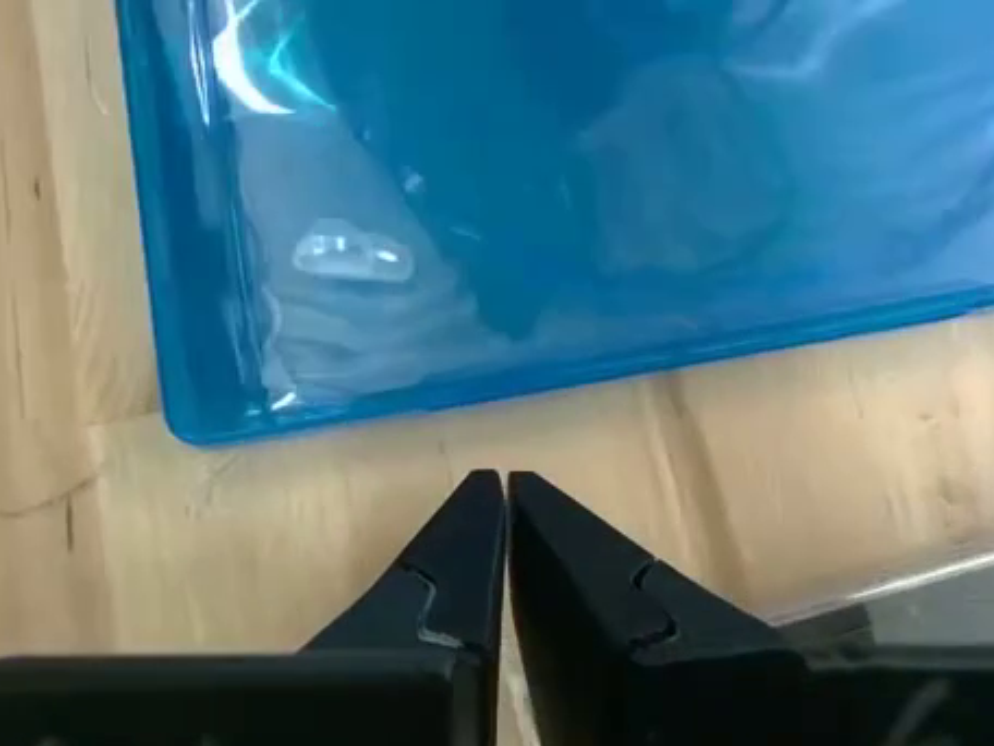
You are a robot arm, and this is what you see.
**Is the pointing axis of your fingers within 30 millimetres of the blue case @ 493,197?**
No

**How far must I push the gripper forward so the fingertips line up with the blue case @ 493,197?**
Roughly 3.1 centimetres

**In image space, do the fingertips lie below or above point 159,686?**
Above

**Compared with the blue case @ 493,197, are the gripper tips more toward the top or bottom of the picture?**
Bottom

